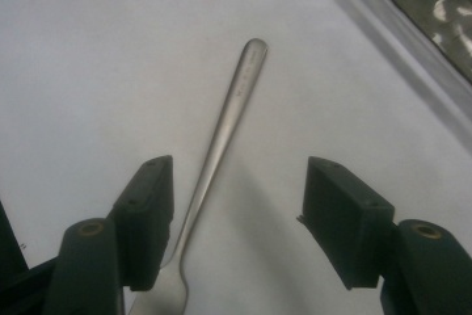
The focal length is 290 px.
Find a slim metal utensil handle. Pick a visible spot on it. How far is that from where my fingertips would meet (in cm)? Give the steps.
Where the fingertips would meet: pixel (235, 174), depth ≈ 11.2 cm
Slim metal utensil handle: pixel (251, 61), depth ≈ 16.1 cm
Forward = object depth - fingertip depth = 16.1 - 11.2 = 4.9 cm
Right of the fingertips ≈ 1.2 cm
Down from the fingertips ≈ -6.1 cm
Distance = √(forward² + right² + down²) = √(4.9² + 1.2² + (-6.1)²) = 7.9 cm
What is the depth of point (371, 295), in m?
0.128
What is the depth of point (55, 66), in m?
0.168
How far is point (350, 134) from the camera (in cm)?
15.0
